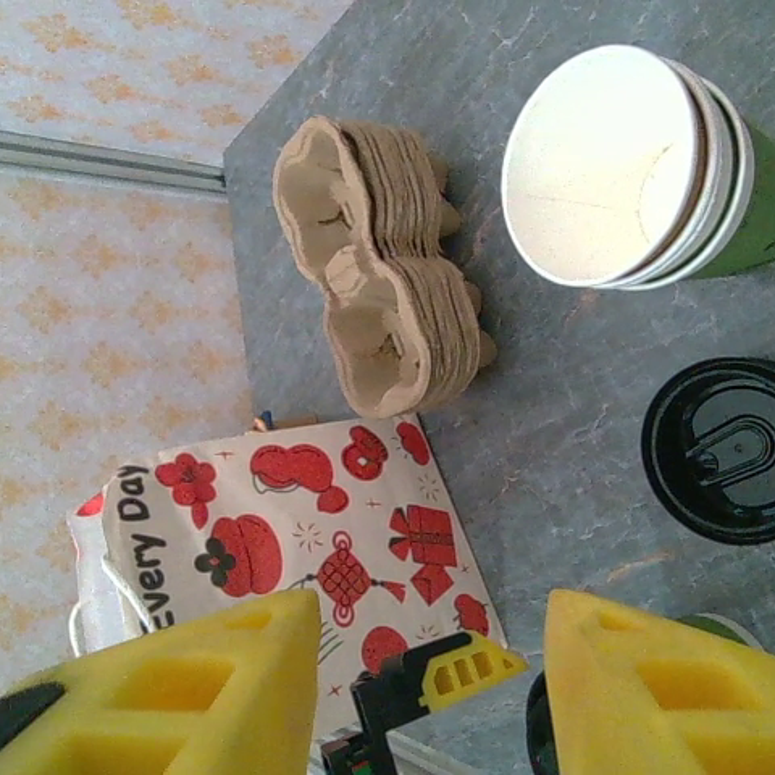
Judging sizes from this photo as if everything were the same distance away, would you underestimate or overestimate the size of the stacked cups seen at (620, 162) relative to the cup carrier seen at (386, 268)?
overestimate
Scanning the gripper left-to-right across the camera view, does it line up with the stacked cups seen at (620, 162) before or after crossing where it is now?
after
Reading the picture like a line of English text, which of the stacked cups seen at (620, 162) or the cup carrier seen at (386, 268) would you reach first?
the cup carrier
